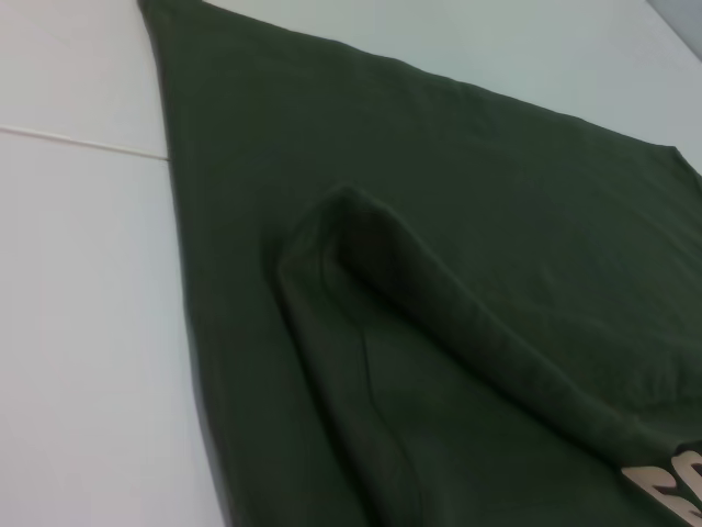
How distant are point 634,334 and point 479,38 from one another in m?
0.331

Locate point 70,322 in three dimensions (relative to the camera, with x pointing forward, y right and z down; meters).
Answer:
(0.244, -0.099, 0.020)

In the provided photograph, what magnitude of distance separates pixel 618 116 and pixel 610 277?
284 millimetres

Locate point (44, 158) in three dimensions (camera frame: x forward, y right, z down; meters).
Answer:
(0.288, -0.128, -0.047)

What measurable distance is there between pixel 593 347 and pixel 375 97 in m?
0.214

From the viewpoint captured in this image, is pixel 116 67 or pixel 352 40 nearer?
pixel 116 67

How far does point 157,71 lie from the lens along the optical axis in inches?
14.36

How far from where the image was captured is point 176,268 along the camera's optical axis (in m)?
0.283

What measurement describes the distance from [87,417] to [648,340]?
13.41 inches

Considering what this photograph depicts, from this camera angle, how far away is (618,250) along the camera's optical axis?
0.483m

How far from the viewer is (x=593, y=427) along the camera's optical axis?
341 millimetres

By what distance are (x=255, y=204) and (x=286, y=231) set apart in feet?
0.067

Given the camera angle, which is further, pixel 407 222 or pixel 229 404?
pixel 407 222

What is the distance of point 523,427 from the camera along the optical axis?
0.319 m

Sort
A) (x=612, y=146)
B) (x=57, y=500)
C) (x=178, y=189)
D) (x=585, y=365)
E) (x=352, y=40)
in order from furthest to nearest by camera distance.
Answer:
(x=612, y=146), (x=352, y=40), (x=585, y=365), (x=178, y=189), (x=57, y=500)

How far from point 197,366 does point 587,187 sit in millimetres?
380

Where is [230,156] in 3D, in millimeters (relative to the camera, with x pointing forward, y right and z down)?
(344, -58, -57)

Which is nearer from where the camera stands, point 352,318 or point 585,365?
point 352,318

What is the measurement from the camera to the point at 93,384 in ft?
0.765

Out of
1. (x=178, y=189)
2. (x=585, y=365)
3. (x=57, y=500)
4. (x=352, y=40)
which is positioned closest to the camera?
(x=57, y=500)

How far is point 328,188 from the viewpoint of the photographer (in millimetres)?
366

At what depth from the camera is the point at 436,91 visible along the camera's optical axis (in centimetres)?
50.7

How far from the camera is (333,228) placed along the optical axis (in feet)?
1.044
